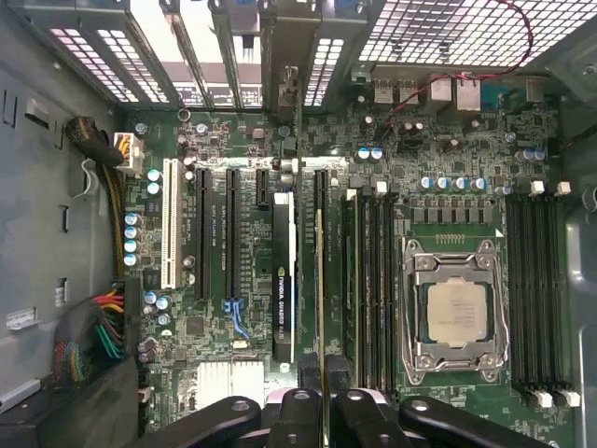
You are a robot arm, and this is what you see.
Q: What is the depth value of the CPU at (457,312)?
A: 10.2 inches
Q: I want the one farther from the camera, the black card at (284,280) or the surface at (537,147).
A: the surface at (537,147)
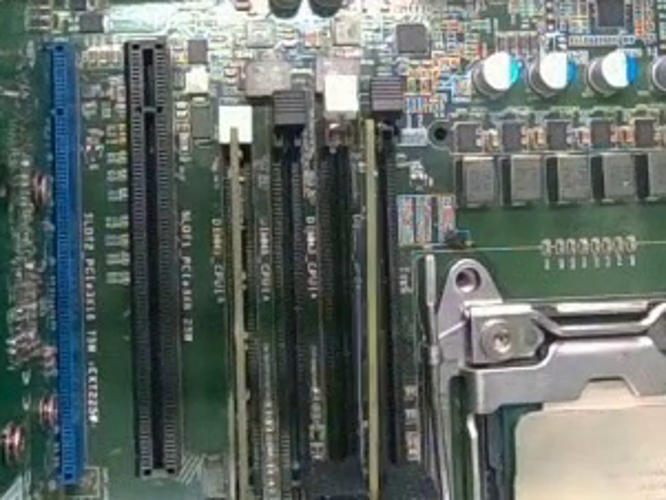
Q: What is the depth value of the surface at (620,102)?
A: 7.7 inches
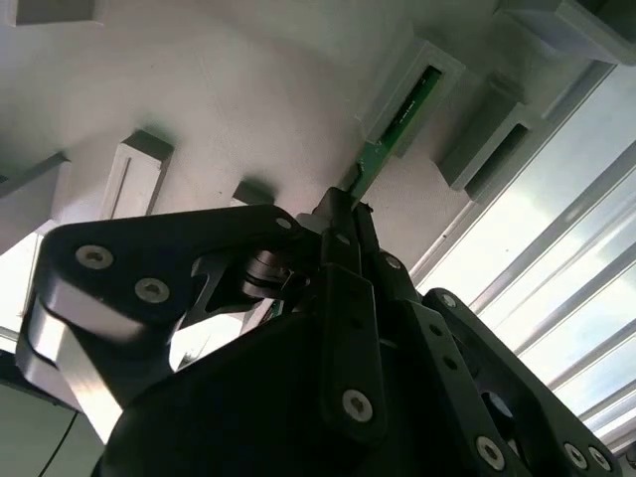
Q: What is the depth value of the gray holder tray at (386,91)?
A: 5.4 inches
